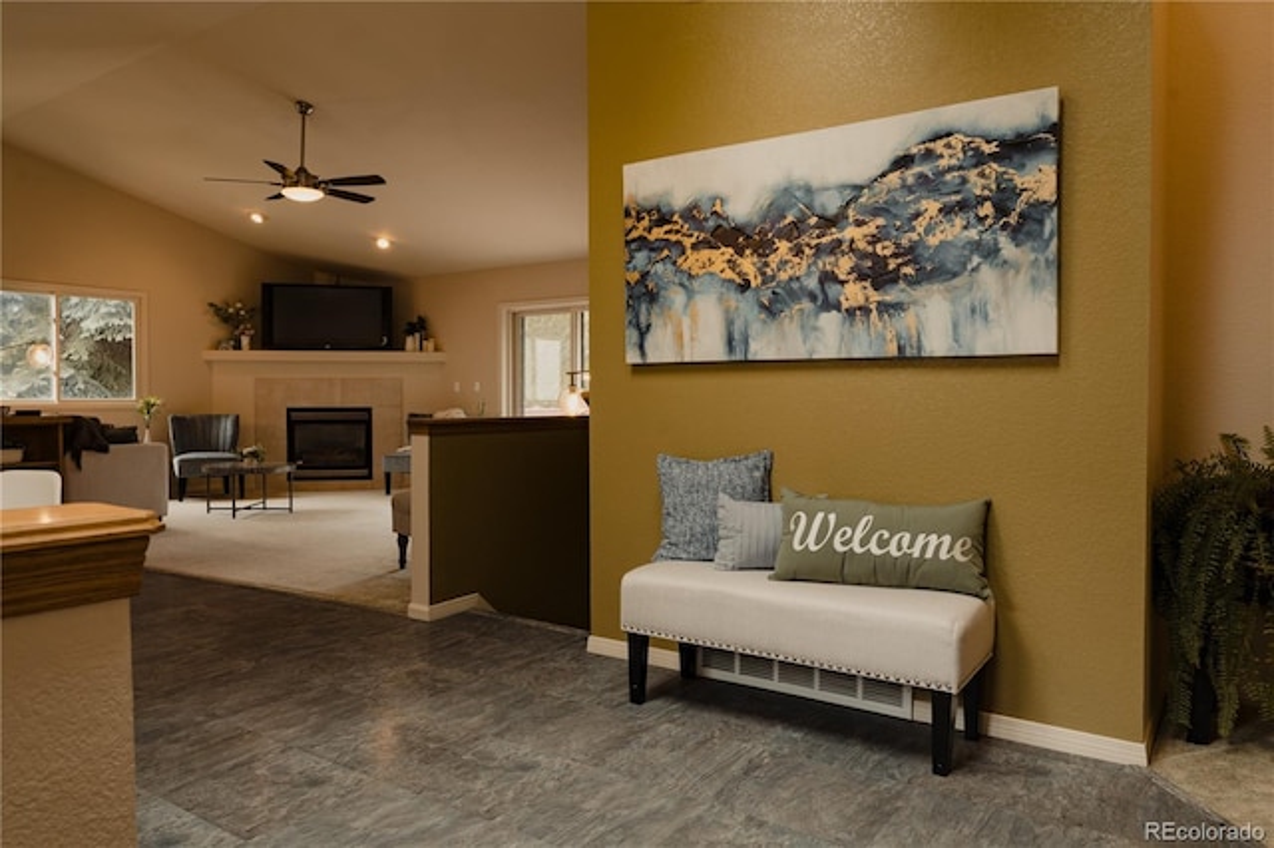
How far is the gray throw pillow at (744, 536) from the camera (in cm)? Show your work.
Opposite edges: (724, 493), (724, 570)
Real size: about 26.4 cm
Size in the image = 570 - 493 = 77 px
Focal length: about 840 px
Distance from the camera = focal length * real size / size in the image = 840 * 26.4 / 77 = 288.0 cm
